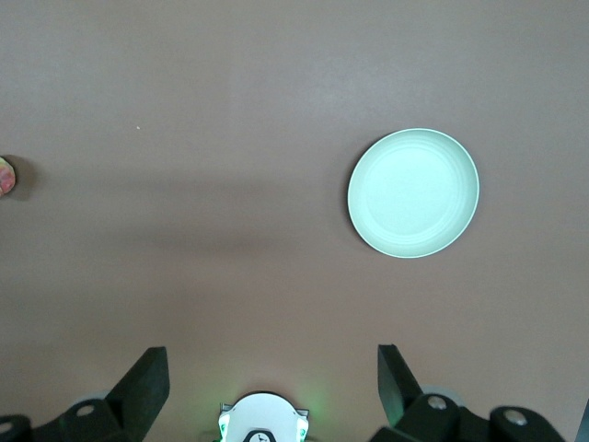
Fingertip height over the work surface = 18.7 inches.
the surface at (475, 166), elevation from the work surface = 0.8 inches.
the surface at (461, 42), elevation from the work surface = 0.0 inches.
